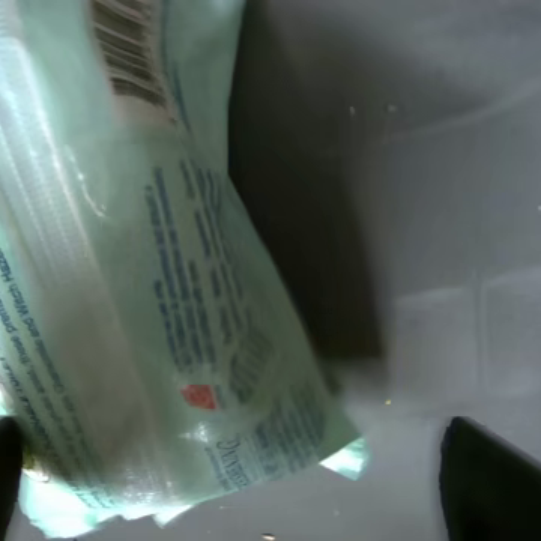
pre-approach fingertip alignment for the pale mint packet located at [27, 113]: Left 0.028 metres, up 0.062 metres
